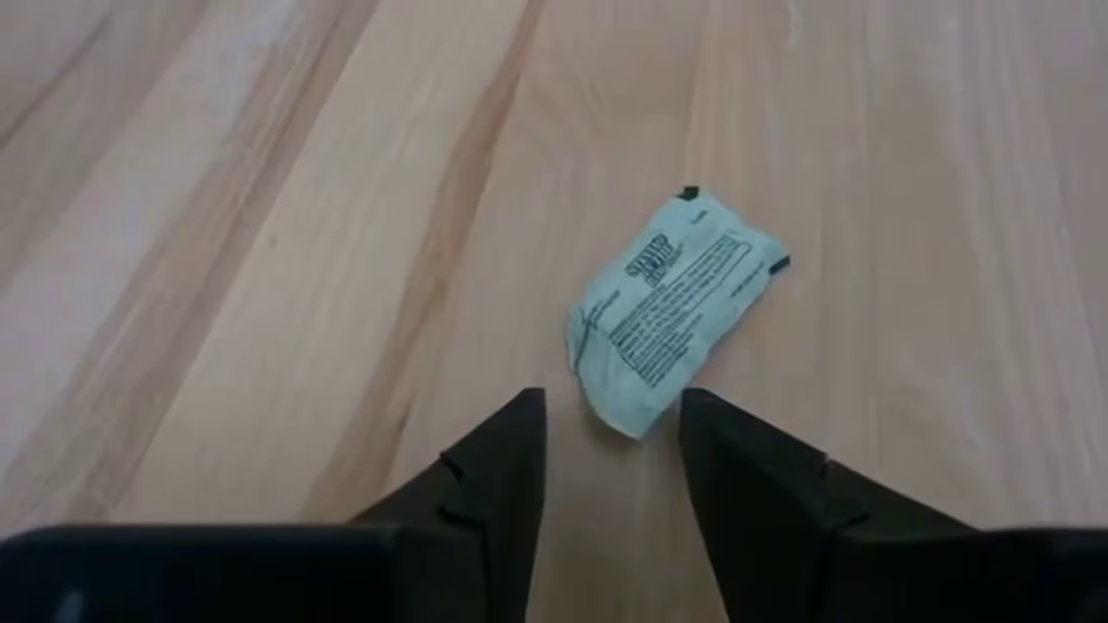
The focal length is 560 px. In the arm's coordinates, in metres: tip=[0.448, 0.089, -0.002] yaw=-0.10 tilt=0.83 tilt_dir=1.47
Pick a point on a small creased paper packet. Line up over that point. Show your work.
Small creased paper packet: at (670, 295)
Where the gripper would land: (611, 411)
Offset right in the picture: about 0.014 m
Offset up in the picture: about 0.024 m
Picture right, in the arm's axes = (cos(yaw), sin(yaw)) = (cos(-0.10), sin(-0.10)) = (0.995, -0.100)
Picture up, in the arm's axes = (-sin(yaw), cos(yaw)) = (0.100, 0.995)
Move = offset right * picture right + offset up * picture up = 0.014 * (0.995, -0.100) + 0.024 * (0.100, 0.995) = (0.016, 0.022) m
New position = tip + move = (0.448, 0.089) + (0.016, 0.022) = (0.464, 0.111) m
Length of the move = sqrt(0.016^2 + 0.022^2) = 0.027 m
Lined up to begin with (within 0.02 m)? 0.027 >= 0.02, so no
